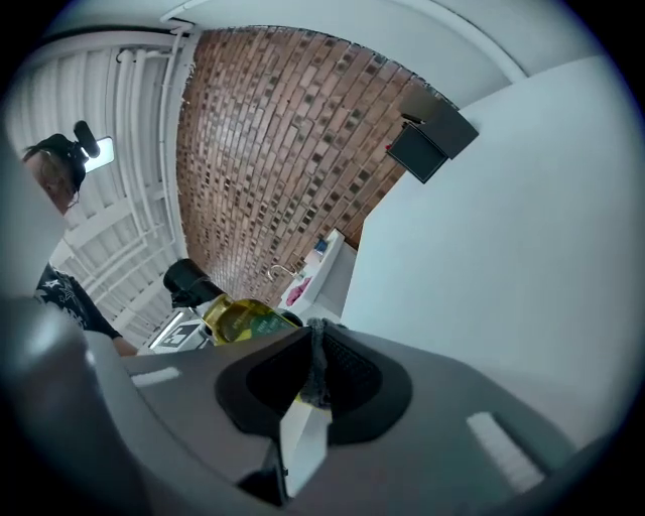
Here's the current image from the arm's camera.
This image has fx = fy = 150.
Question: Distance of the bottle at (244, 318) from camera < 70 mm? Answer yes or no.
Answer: No.

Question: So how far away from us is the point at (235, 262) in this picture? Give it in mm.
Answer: ~1493 mm.

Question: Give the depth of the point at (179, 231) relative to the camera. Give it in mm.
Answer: ~1629 mm.

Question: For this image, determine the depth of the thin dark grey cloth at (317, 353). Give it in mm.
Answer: ~101 mm.

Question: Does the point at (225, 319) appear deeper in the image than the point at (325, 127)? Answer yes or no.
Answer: No.

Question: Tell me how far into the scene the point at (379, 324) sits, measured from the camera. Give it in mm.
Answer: ~179 mm.

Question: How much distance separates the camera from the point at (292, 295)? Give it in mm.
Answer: ~582 mm.

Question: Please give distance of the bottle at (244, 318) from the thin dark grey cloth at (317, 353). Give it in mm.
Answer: ~59 mm.

